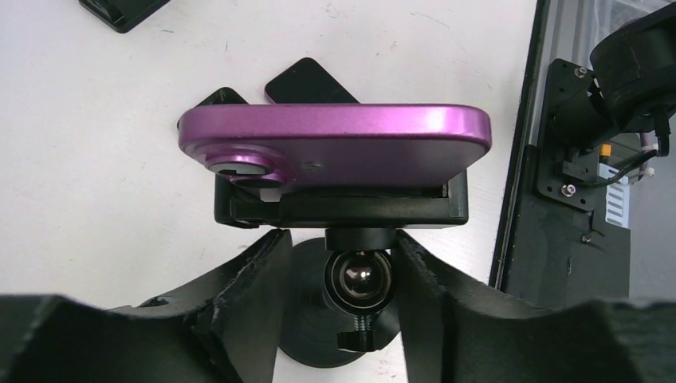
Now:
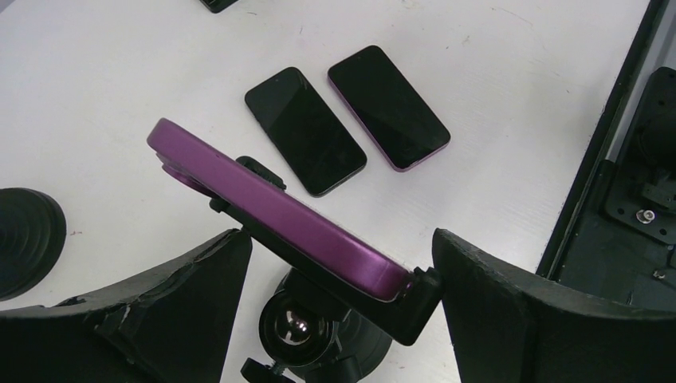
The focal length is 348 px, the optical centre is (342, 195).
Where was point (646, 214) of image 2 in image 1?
[569, 188]
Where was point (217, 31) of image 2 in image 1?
[129, 54]
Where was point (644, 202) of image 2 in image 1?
[565, 178]
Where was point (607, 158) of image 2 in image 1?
[530, 143]
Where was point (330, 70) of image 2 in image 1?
[266, 87]
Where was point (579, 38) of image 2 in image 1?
[489, 37]
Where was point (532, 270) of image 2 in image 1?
[487, 257]
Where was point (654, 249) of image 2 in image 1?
[579, 217]
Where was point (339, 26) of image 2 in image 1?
[267, 40]
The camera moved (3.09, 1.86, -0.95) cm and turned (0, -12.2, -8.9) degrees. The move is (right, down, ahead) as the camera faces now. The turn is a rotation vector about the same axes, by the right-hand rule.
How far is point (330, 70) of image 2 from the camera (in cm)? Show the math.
In image 1: (266, 87)
Lens distortion: small
Corrected for the turn = (266, 87) rotated by (0, 12.2, 8.9) degrees = (358, 84)
Disparity in x = 358 - 330 = 28 px
Pixels from centre = 358 - 342 = 16 px
Depth = (focal length · move right - pixels from centre · move ahead) / disparity = (348 · 3.09 - 16 · (-0.95)) / 28 = (1075.32 - (-15.2)) / 28 = 1090.52 / 28 = 38.9 cm
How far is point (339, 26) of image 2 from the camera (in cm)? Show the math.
In image 1: (267, 40)
Lens distortion: small
Corrected for the turn = (267, 40) rotated by (0, 12.2, 8.9) degrees = (366, 38)
Disparity in x = 366 - 339 = 27 px
Pixels from centre = 366 - 342 = 24 px
Depth = (focal length · move right - pixels from centre · move ahead) / disparity = (348 · 3.09 - 24 · (-0.95)) / 27 = (1075.32 - (-22.8)) / 27 = 1098.12 / 27 = 40.7 cm
